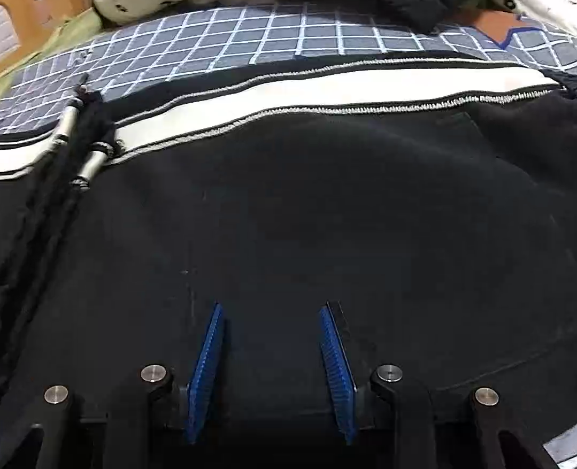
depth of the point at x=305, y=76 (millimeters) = 205
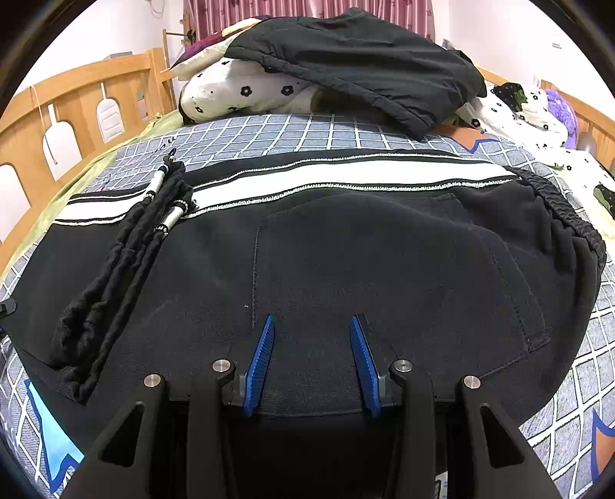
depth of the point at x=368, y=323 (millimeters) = 107
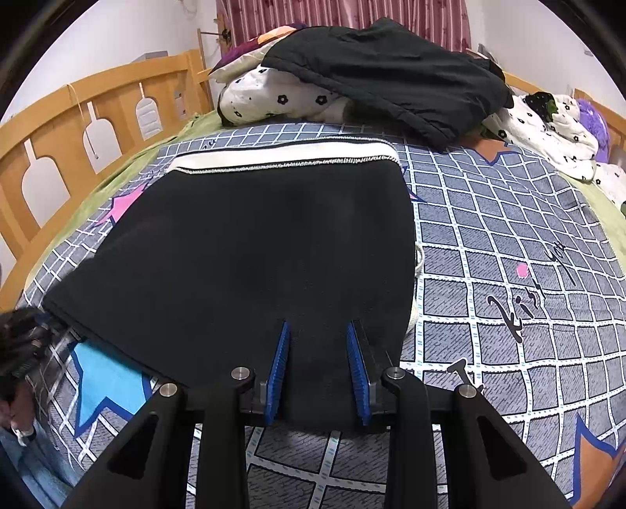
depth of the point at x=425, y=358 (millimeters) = 134
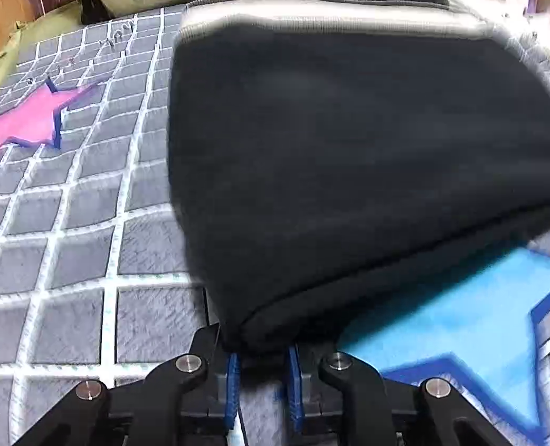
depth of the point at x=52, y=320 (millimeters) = 109
